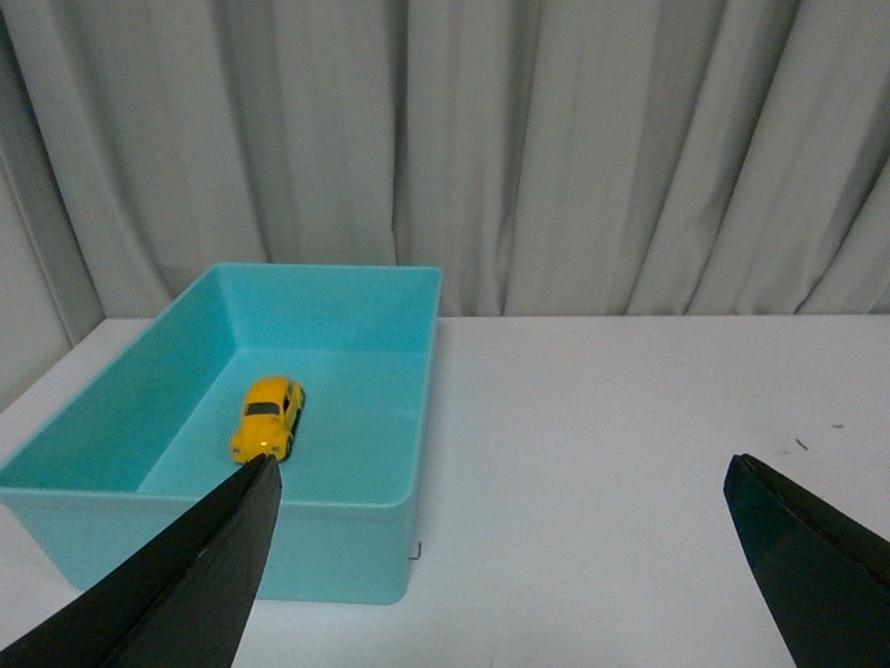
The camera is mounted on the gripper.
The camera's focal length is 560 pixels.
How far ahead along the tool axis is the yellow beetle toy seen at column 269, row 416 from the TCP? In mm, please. About 278 millimetres.
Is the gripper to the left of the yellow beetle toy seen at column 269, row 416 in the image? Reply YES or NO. NO.
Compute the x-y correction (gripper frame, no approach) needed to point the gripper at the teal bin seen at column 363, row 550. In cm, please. To center the teal bin seen at column 363, row 550 on the tool axis, the gripper moves 5.5 centimetres to the left and 19.4 centimetres down.
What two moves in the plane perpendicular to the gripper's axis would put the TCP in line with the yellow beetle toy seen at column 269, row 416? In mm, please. It's 149 millimetres to the left and 205 millimetres down.
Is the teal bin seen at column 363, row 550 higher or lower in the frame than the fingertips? In the frame, the teal bin seen at column 363, row 550 appears lower than the fingertips.
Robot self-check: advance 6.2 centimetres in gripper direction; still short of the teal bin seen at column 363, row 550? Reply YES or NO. YES.
